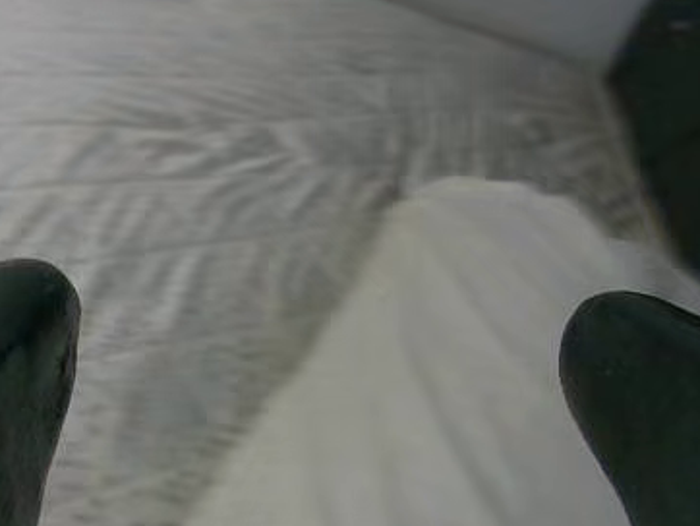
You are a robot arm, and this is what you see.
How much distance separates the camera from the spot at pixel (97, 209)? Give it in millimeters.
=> It's about 660 mm away.
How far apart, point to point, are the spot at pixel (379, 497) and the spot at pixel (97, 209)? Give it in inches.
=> Best guess: 16.1 in.
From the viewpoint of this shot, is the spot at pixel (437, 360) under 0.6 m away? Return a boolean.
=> True
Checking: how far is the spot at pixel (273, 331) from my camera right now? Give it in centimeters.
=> About 62.5 cm from the camera.
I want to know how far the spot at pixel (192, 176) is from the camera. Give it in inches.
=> Roughly 29.5 in from the viewpoint.
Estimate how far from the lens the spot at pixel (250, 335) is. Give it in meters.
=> Looks like 0.612 m.
